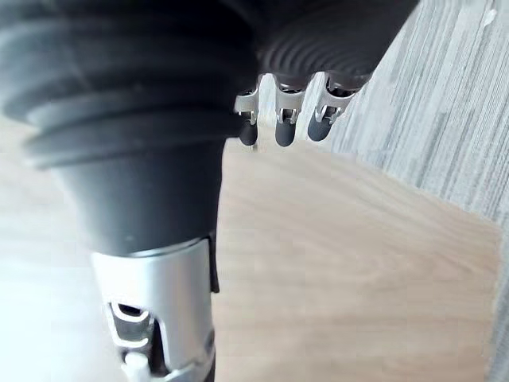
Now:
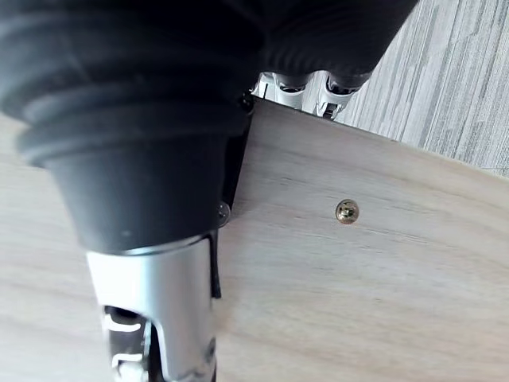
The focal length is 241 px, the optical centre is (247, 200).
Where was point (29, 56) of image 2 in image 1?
on the gripper
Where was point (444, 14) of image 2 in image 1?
hidden
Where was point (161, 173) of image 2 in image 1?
on the gripper
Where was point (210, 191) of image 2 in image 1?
on the gripper
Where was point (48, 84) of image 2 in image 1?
on the gripper
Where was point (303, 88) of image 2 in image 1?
on the gripper
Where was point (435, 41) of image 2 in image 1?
hidden
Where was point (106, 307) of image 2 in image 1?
on the gripper
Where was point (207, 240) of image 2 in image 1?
on the gripper
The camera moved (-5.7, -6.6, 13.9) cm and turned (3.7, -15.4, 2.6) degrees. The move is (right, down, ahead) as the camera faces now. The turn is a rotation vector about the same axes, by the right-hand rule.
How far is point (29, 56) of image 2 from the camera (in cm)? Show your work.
In image 1: it moves with the camera, so can't triangulate
Estimated depth ≈ 4.5 cm
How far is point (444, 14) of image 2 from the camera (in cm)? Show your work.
In image 1: hidden, so can't triangulate
Estimated depth ≈ 102.5 cm
